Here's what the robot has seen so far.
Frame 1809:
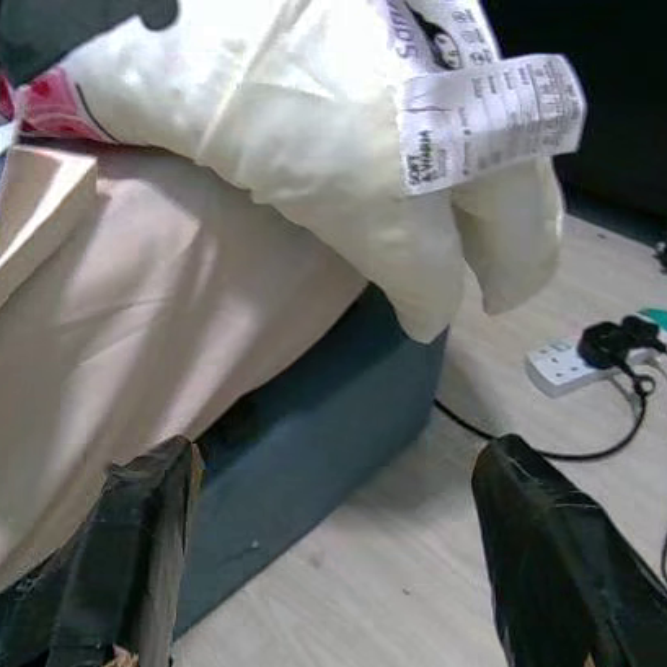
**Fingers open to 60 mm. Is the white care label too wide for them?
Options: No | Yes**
No

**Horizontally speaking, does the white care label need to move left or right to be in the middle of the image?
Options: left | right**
left

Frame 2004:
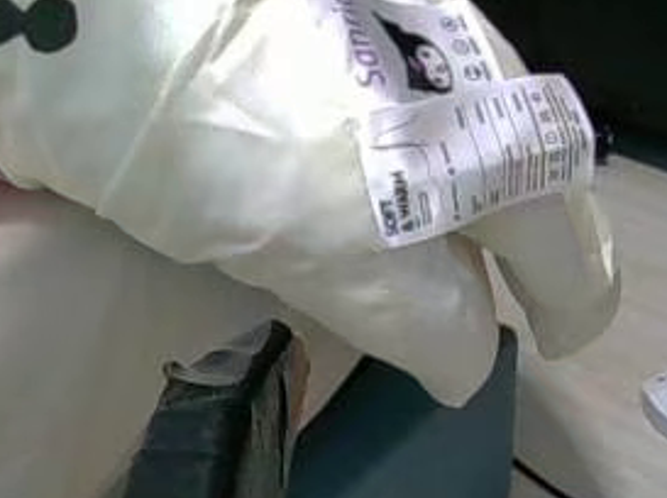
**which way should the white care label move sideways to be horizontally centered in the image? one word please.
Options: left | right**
left

